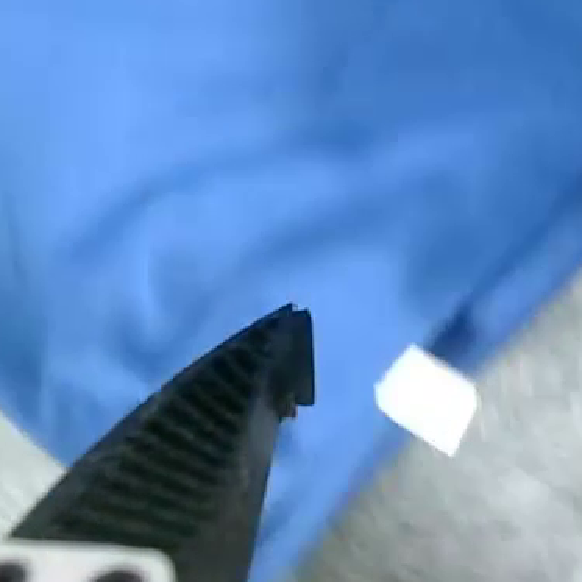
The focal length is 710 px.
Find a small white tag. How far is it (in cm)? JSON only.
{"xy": [423, 393], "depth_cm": 14.9}
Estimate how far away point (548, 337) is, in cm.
15.8
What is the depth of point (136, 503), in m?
0.085
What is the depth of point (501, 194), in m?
0.140
